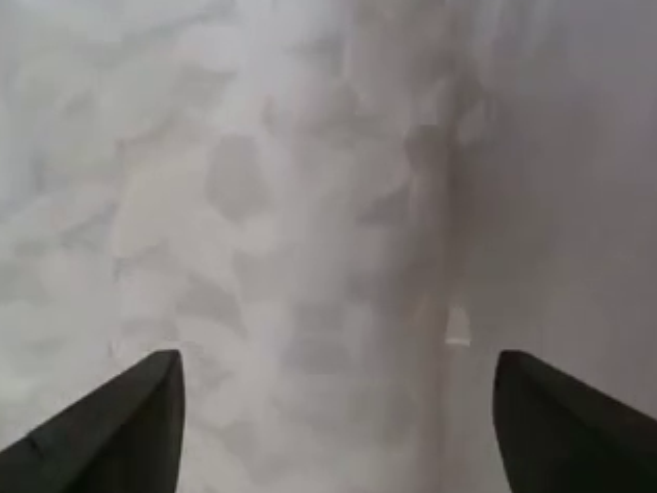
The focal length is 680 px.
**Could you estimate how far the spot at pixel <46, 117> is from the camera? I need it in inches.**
5.4

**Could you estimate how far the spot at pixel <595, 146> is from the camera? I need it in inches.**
5.9

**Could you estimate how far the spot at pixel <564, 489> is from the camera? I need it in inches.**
3.3

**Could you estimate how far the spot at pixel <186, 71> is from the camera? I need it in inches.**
5.4

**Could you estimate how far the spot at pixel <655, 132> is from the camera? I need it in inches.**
5.9

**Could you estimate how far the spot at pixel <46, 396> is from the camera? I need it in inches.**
5.8

